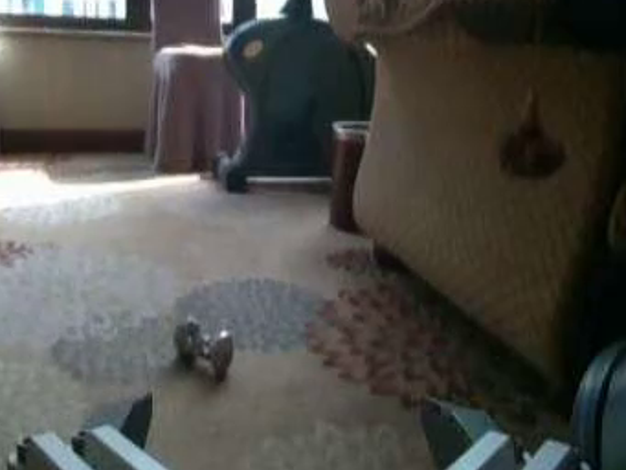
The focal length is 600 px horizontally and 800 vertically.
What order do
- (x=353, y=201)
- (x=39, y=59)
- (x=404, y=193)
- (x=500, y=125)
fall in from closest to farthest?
(x=500, y=125) < (x=404, y=193) < (x=353, y=201) < (x=39, y=59)

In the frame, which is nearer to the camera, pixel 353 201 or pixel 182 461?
pixel 182 461

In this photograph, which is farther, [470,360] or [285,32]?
[285,32]

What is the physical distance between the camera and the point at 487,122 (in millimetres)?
1154

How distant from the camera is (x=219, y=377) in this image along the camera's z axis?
3.347 feet

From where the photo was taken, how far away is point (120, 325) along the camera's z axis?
117.0cm

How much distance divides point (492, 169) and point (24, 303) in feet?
3.20

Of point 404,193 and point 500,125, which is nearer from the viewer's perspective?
point 500,125

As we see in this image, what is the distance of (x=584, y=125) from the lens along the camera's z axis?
3.066 ft

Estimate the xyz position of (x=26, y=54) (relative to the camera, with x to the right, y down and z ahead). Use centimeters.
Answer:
(-144.9, -68.6, 287.0)

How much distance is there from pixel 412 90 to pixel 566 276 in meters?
0.61

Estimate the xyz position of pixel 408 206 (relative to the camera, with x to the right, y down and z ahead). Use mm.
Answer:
(217, -51, 1417)

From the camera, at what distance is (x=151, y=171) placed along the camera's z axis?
8.569 feet

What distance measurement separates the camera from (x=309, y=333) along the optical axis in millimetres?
1212

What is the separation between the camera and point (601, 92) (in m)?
0.91

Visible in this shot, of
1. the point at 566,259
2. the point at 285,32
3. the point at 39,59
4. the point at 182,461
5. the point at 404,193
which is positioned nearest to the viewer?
the point at 182,461

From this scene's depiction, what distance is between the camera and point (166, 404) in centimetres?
92.9

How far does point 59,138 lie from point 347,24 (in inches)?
79.34

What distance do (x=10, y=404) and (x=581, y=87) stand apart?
3.120 feet

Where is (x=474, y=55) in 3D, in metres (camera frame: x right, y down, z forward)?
(0.316, -0.267, 1.212)

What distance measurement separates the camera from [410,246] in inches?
54.79

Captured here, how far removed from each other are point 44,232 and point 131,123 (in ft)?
4.81

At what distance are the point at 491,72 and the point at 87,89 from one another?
2399 mm
